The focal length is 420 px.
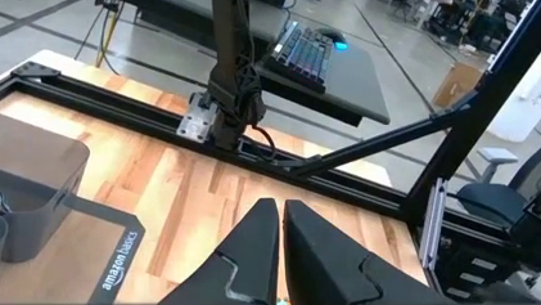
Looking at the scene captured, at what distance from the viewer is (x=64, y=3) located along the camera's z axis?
3.251m

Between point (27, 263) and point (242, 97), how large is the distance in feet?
1.237

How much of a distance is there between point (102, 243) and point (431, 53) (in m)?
5.120

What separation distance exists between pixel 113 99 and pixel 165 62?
2418 millimetres

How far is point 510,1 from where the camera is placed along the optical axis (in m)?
4.716

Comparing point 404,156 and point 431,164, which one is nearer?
point 431,164

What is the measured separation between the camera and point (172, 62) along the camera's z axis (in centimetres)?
306.9

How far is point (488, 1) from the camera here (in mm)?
4793

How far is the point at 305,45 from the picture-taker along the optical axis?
1157 millimetres

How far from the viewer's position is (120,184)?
576 mm

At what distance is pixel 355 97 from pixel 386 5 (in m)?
4.566

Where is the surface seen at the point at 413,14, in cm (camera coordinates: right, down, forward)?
(170.9, -165.8, 509.0)

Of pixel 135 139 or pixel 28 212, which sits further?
pixel 135 139

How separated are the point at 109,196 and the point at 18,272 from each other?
0.159 m

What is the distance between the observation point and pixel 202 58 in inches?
131.96

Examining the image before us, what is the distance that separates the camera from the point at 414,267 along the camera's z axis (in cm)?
67.4

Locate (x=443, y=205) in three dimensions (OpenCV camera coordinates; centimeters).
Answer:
(29.3, 8.9, 72.9)

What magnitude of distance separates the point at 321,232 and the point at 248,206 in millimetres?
566

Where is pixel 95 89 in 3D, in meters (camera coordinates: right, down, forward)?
(-0.313, -0.113, 0.722)

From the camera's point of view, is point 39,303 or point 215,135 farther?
point 215,135

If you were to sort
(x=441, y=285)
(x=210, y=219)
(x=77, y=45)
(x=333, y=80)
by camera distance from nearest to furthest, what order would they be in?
(x=210, y=219), (x=441, y=285), (x=333, y=80), (x=77, y=45)

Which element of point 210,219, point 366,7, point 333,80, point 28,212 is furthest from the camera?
point 366,7

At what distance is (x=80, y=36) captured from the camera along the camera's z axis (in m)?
2.879
